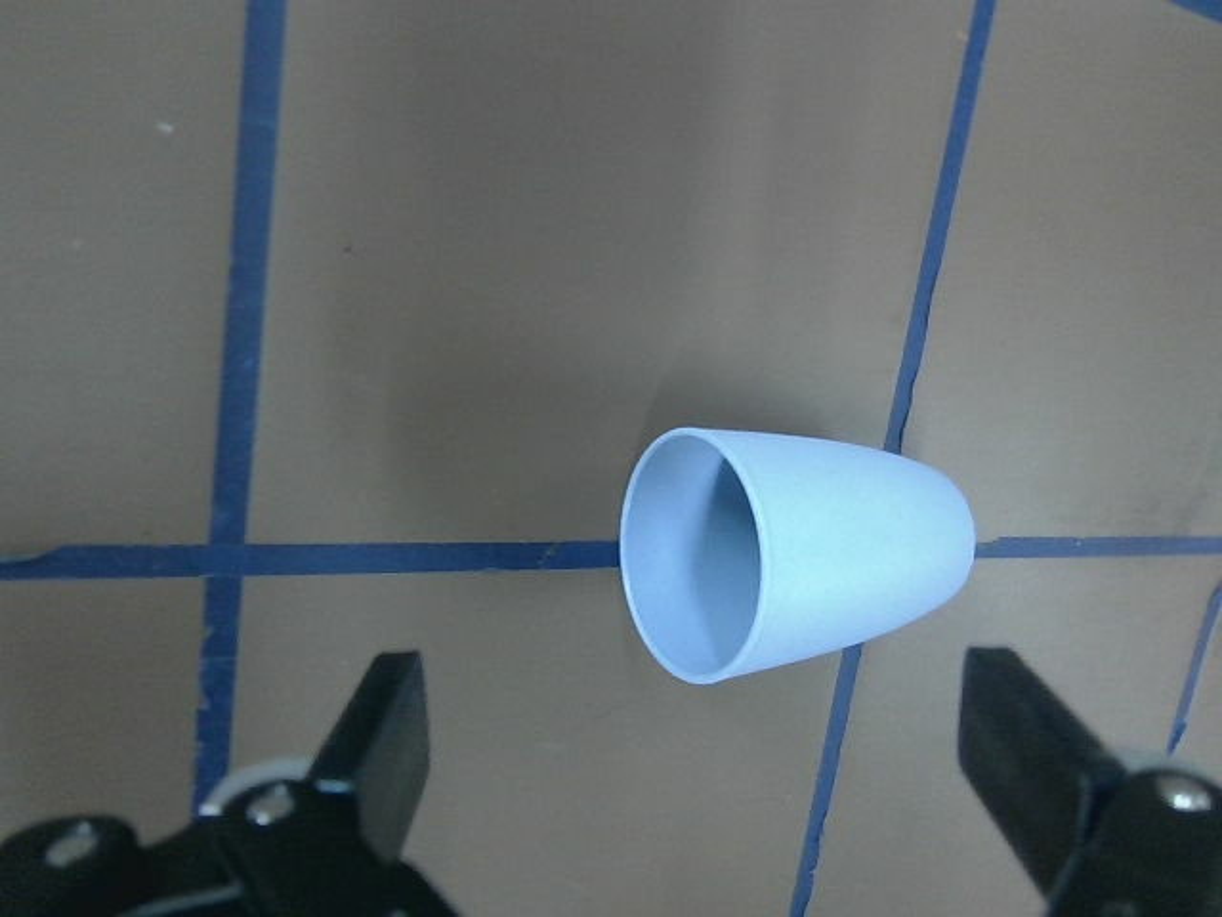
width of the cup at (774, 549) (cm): 6.9
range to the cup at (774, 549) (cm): 24.7
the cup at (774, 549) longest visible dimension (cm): 12.0
